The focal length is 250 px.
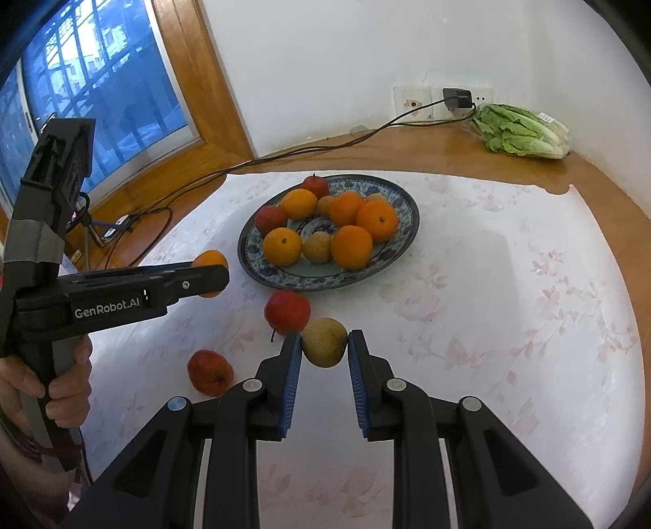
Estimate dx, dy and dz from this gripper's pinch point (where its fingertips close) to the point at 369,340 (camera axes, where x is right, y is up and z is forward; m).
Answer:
(0.028, -0.008, 0.032)

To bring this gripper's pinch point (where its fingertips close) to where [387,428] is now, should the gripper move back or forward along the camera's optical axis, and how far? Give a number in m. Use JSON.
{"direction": "back", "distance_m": 0.065}

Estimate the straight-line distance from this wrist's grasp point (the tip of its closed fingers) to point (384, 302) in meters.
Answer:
0.067

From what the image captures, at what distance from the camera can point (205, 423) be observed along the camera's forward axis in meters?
0.062

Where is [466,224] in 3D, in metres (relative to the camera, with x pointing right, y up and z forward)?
(0.137, 0.048, 0.212)

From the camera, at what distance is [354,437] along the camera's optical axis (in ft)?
0.396

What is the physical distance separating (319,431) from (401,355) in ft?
0.229

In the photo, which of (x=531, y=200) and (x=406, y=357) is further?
(x=531, y=200)

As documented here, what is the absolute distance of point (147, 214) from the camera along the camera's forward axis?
0.488 meters

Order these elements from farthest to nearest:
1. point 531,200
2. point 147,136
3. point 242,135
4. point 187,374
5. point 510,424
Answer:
point 147,136, point 242,135, point 531,200, point 187,374, point 510,424

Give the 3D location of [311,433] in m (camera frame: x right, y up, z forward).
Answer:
(-0.008, -0.095, 0.127)

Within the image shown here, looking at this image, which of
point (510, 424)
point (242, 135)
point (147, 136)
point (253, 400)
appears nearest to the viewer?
point (253, 400)

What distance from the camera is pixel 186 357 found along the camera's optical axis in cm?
18.1

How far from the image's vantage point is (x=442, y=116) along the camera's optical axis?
450mm

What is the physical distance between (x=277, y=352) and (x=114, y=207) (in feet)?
2.334

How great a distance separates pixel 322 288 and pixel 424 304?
0.075 m

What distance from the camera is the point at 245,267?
0.684ft

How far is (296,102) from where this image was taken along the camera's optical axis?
17.05 inches

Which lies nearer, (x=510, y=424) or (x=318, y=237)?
(x=510, y=424)

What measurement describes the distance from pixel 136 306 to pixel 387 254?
0.576ft

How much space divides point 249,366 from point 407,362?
0.358 ft

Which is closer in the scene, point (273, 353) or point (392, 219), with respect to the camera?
point (273, 353)

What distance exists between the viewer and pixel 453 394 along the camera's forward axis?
12.2 cm

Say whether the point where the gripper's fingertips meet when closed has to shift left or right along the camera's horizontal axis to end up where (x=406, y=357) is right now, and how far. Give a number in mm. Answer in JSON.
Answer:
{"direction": "right", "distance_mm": 50}

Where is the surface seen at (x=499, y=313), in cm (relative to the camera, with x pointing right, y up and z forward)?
(12.3, -2.8, 14.5)

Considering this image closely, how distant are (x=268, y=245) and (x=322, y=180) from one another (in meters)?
0.108

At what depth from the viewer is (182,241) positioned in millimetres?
314
